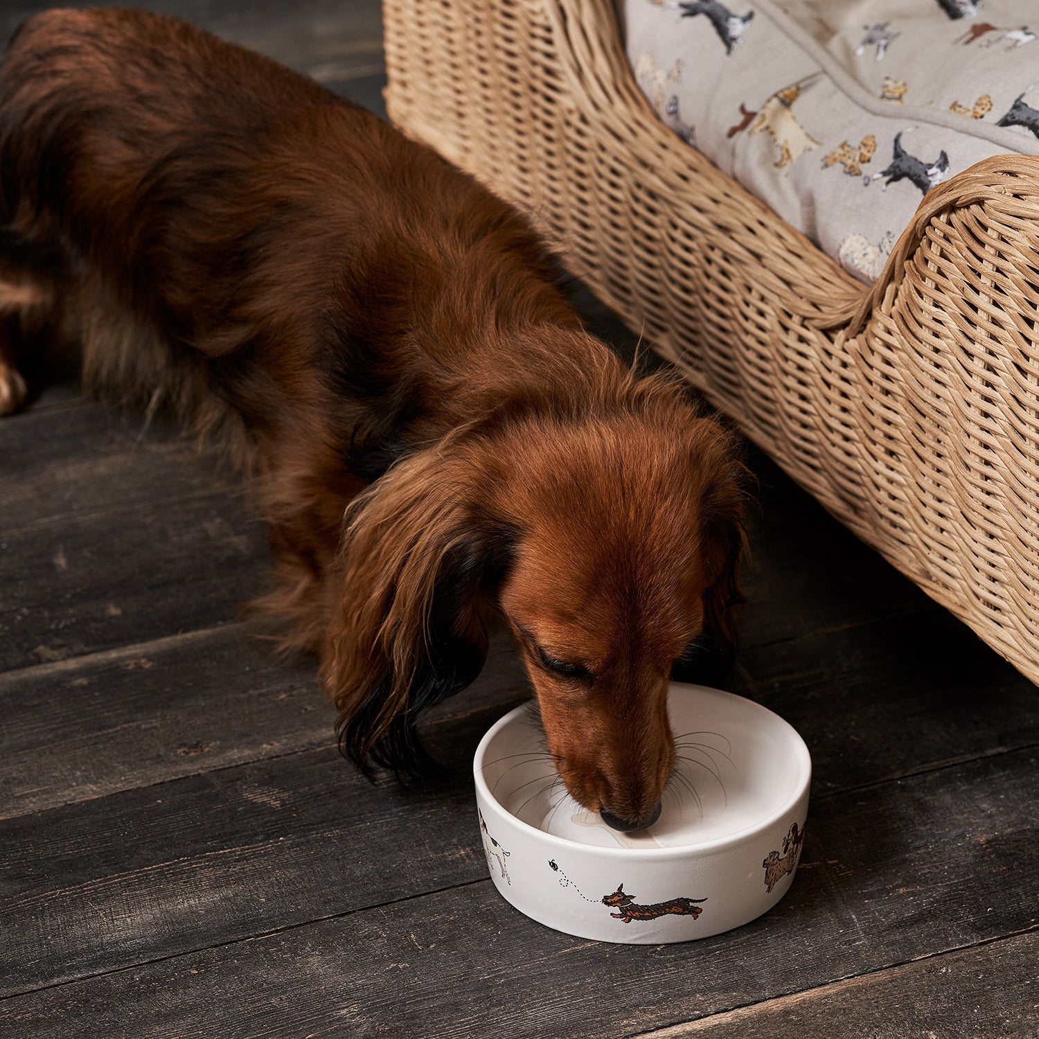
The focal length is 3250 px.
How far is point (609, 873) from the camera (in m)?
1.461
